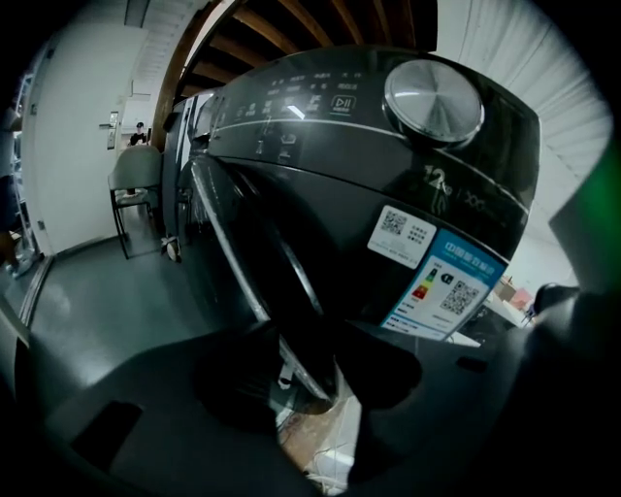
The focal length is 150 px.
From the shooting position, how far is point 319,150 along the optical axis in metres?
0.103

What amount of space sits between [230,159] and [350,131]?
0.158 m

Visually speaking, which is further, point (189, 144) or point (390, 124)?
point (189, 144)

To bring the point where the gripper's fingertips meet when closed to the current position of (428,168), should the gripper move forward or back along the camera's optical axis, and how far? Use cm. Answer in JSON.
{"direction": "back", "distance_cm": 4.0}

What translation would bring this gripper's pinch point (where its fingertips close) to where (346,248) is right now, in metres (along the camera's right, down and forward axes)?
(0.022, -0.053, 0.002)

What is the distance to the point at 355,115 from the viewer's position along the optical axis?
0.267 feet

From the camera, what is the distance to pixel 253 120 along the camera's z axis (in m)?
0.136

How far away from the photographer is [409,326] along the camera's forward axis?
0.099 m

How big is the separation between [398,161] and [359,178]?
1.12 inches

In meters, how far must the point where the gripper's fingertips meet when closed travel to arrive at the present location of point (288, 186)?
0.117

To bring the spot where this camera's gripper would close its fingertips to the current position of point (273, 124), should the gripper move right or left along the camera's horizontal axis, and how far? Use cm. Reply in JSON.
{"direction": "left", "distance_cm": 4.3}

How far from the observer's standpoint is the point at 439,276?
8.2 cm

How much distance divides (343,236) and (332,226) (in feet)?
0.060

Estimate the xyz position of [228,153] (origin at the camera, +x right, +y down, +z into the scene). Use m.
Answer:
(-0.109, -0.130, 0.164)

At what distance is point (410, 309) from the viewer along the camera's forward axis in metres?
0.097

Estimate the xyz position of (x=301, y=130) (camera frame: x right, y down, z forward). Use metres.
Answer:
(-0.006, -0.102, 0.106)

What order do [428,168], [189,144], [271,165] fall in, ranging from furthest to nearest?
[189,144] > [271,165] > [428,168]

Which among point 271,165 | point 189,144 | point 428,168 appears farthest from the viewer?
point 189,144

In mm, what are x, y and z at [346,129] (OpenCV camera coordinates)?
(28, -88, 88)

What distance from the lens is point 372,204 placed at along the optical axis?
95 millimetres

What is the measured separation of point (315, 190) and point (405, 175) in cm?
6.9

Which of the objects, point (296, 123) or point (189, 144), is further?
point (189, 144)

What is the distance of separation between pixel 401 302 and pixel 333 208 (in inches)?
3.61

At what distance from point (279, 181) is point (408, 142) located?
0.365ft

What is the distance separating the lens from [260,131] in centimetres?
13.6

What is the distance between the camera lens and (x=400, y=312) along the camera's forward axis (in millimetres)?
101

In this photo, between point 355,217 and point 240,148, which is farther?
point 240,148
